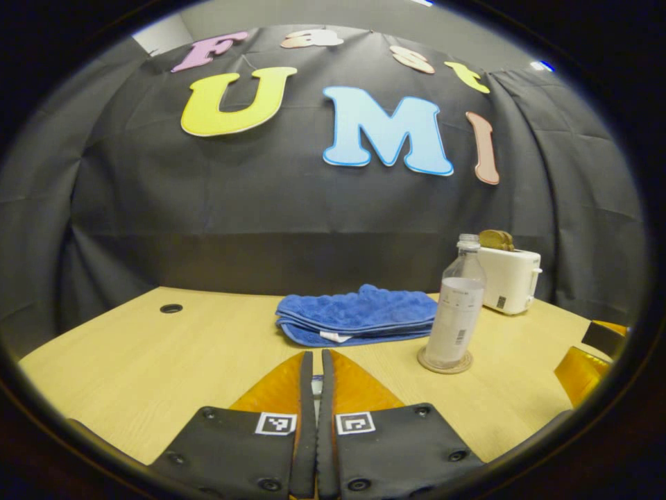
the spot at 249,326-the spot at 305,174 closer to camera ... the spot at 249,326
the spot at 383,341 observed depth ... 36 cm
the spot at 326,224 depth value ... 55 cm
shallower of the spot at 299,405 and the spot at 155,210 ... the spot at 299,405
the spot at 455,121 z distance from camera ... 54 cm
